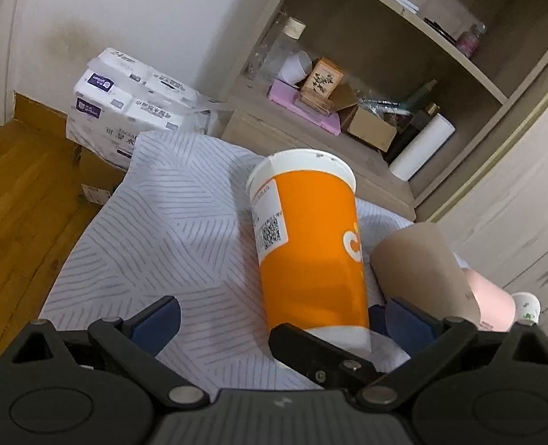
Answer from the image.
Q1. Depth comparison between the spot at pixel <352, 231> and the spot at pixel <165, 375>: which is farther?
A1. The spot at pixel <352, 231>.

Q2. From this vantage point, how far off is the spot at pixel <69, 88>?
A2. Around 93.2cm.

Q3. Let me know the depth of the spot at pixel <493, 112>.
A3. Around 53.1cm.

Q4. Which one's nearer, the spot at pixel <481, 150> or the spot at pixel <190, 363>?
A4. The spot at pixel <190, 363>.

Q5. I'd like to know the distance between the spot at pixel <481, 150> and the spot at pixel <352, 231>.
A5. Around 54.2cm.

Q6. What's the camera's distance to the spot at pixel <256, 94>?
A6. Around 64.5cm.

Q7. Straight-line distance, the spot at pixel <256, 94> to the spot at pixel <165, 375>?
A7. Around 65.1cm.

